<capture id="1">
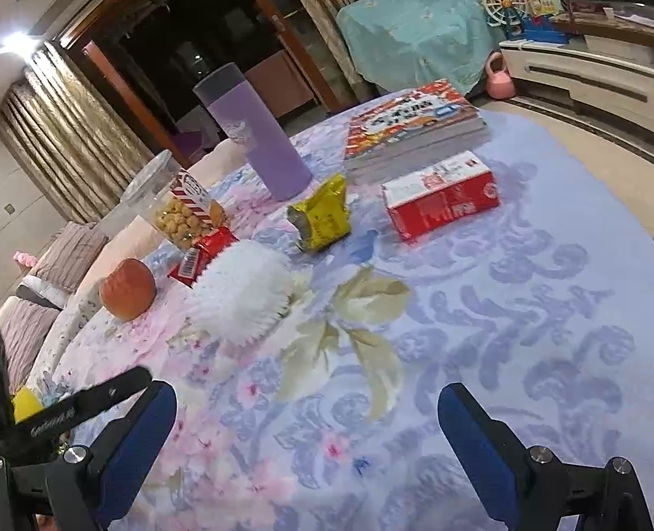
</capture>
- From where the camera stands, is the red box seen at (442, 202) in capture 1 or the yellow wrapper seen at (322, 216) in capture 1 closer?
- The nearer one is the red box.
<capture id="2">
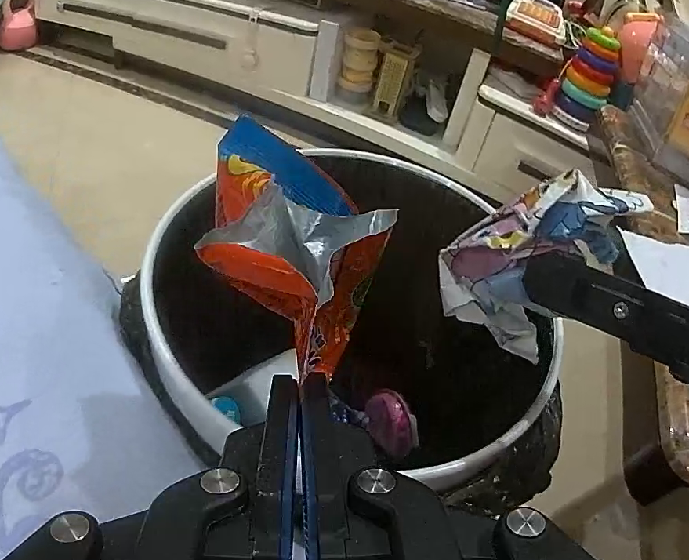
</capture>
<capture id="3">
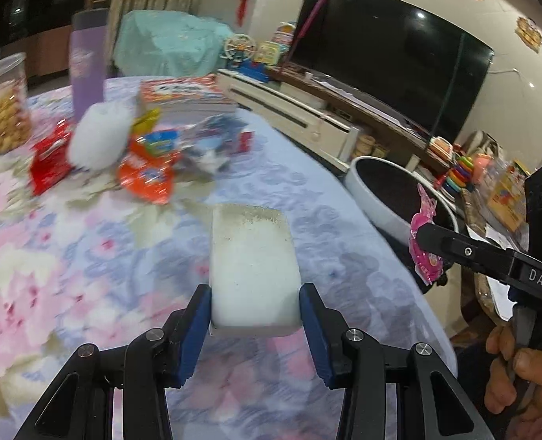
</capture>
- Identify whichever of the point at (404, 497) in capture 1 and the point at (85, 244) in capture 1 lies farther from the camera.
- The farther one is the point at (85, 244) in capture 1.
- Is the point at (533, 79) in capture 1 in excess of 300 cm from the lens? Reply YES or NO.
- NO
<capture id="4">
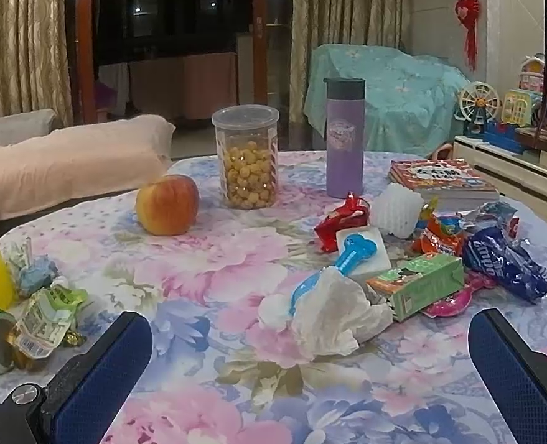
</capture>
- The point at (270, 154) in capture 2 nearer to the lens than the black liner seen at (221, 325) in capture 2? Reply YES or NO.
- YES
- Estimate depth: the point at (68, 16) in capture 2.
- Maybe 126.0 cm.
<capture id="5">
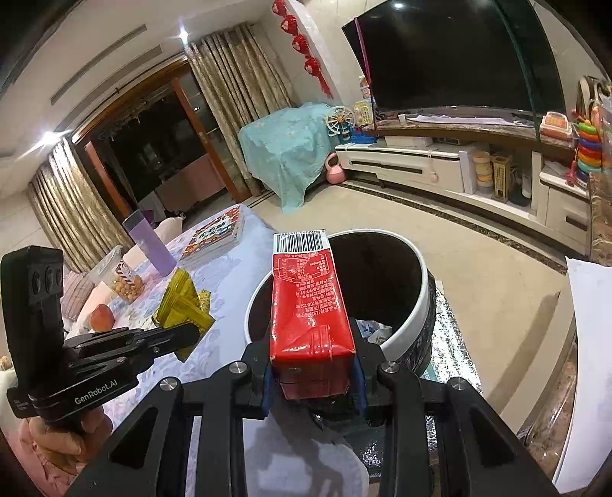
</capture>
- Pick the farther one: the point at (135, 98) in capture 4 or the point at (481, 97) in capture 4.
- The point at (135, 98) in capture 4 is further away.
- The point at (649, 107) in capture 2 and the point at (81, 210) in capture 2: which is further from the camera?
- The point at (81, 210) in capture 2, by depth.
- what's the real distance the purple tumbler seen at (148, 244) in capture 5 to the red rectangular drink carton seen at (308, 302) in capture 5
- Roughly 59.2 cm in a straight line.
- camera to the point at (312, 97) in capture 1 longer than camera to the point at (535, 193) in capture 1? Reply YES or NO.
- YES
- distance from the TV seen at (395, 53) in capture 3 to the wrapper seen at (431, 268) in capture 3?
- approx 140.6 cm
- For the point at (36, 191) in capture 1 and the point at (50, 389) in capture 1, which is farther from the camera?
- The point at (36, 191) in capture 1 sits farther back.
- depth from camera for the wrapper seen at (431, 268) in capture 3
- Estimated at 13.4 cm.
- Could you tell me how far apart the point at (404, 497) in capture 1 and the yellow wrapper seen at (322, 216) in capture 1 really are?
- About 22.3 cm apart.
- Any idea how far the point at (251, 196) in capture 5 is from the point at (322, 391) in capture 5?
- 289.1 cm or so.
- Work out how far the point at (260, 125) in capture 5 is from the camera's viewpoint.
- Estimated at 209.1 cm.
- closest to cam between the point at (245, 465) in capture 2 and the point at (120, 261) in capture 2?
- Looks like the point at (245, 465) in capture 2.
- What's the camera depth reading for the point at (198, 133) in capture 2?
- 118.7 cm or so.
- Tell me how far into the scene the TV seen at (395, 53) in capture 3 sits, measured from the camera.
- About 97.5 cm.
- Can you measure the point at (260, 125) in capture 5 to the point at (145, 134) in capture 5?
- They're about 202.3 cm apart.
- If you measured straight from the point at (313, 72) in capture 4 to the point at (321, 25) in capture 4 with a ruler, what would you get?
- About 38.4 cm, straight-line.
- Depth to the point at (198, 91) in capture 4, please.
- Around 366.5 cm.
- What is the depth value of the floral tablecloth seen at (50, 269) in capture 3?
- 12.5 cm, roughly.
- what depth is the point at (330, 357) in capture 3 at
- Somewhere near 6.8 cm.
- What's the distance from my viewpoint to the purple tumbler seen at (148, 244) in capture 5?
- About 50.7 cm.
